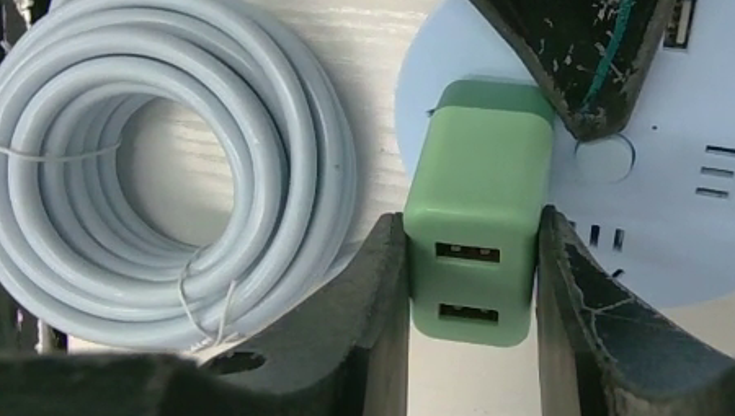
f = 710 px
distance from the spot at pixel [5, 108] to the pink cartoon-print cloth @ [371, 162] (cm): not found
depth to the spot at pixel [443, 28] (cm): 15.9
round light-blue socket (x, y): [727, 162]
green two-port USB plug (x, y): [477, 201]
